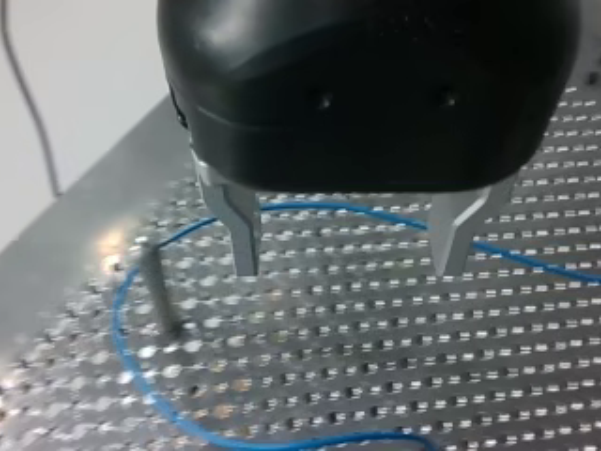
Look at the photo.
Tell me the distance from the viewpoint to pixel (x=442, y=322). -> The depth is 398 mm.
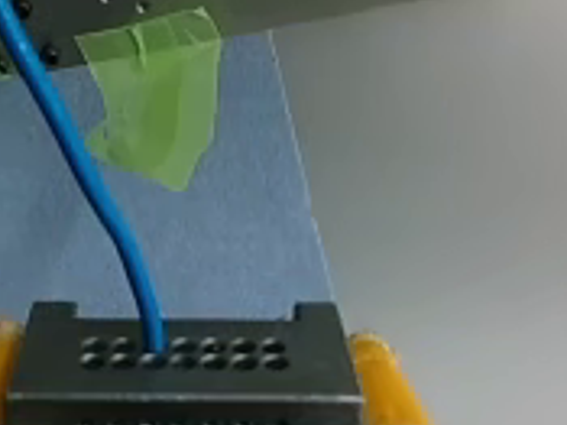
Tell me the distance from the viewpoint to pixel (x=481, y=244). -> The depth is 698 mm.
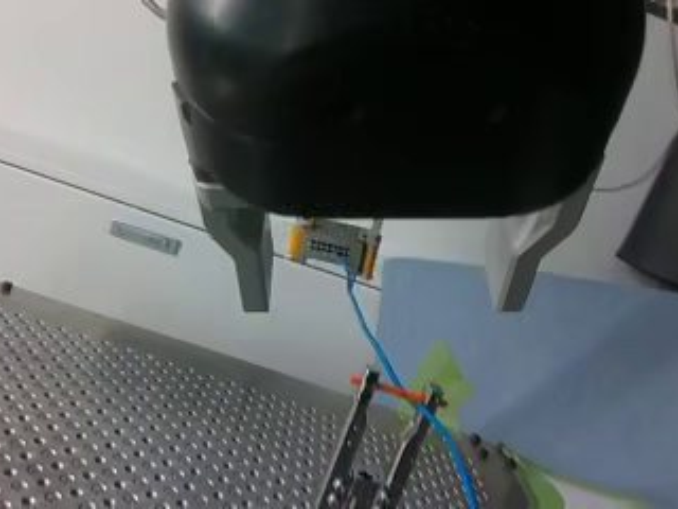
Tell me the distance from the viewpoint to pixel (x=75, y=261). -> The depth is 1097 mm.
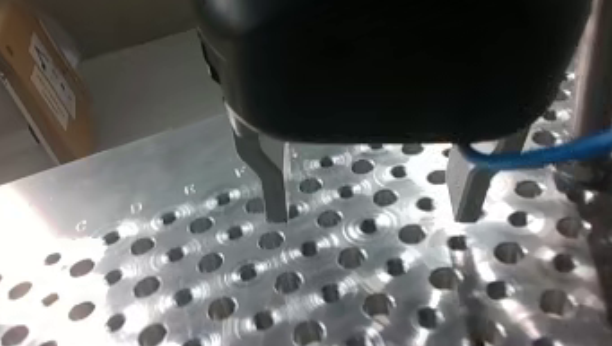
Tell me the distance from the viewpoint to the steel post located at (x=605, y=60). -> The depth is 142 mm.
